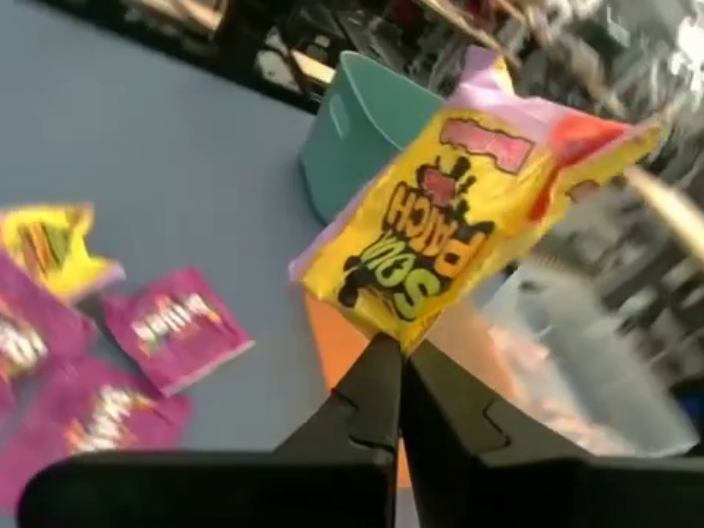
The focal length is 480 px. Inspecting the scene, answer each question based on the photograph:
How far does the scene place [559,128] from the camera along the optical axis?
0.344ft

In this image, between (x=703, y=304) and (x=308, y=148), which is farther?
(x=703, y=304)

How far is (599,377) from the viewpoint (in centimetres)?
51.4

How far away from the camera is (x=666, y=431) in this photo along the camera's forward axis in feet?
1.468

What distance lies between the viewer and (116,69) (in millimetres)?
442

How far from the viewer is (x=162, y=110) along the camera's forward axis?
0.441m

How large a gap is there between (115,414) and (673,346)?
2.813m

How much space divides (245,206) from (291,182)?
80 mm

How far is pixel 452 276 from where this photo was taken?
0.102m

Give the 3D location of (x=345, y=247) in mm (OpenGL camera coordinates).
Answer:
(-2, 4, -117)

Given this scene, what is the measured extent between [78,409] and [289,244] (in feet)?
0.728

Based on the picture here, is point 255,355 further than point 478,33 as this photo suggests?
No

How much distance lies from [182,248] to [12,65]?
20.1 cm

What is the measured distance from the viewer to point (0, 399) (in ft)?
0.727

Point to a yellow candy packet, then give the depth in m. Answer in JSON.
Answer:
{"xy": [473, 220], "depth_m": 0.104}

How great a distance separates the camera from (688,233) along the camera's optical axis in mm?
1680

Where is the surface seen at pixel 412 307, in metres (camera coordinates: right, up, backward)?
(0.013, -0.009, -0.103)

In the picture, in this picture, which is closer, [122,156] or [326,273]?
[326,273]
